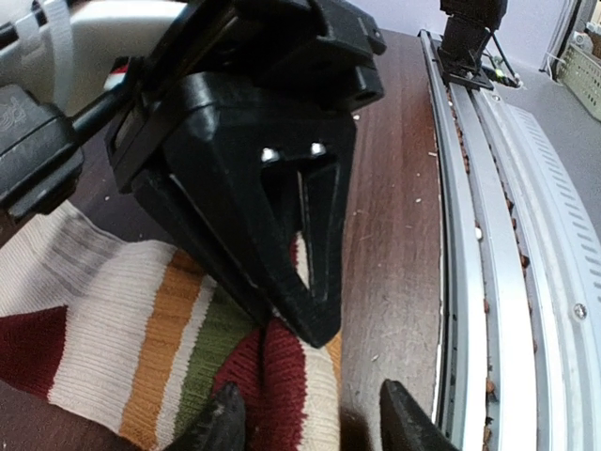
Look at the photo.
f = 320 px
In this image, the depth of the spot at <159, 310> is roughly 4.4 in.
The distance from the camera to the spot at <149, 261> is 5.1 in.
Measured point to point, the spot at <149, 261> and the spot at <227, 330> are 2.0 in apart.
